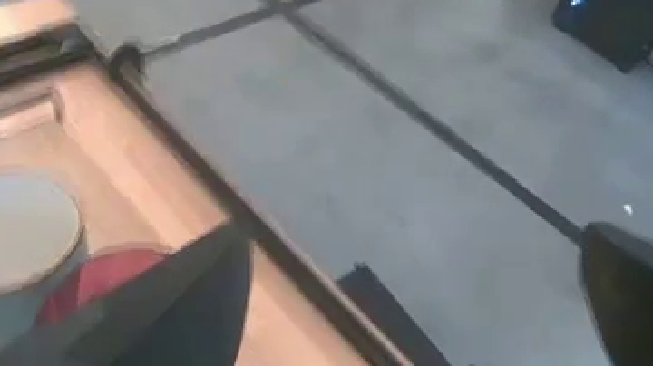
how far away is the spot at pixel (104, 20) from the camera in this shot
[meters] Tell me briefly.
Relative to the camera, the spot at pixel (104, 20) sits at a depth of 2.473 meters.
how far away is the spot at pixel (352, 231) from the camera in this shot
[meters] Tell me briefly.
Relative to the camera, the spot at pixel (352, 231) sits at a depth of 1.941 meters.
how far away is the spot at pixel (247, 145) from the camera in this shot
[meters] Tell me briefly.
Relative to the camera, the spot at pixel (247, 145) sits at a depth of 2.127 meters.
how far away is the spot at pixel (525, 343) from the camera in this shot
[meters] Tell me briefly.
Relative to the camera, the spot at pixel (525, 343) sits at a depth of 1.752 meters.
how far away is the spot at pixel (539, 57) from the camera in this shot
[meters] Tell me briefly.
Relative to the camera, the spot at pixel (539, 57) sits at a depth of 2.868 meters.
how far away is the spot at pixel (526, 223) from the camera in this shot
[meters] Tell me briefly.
Relative to the camera, the spot at pixel (526, 223) sits at a depth of 2.096 meters.
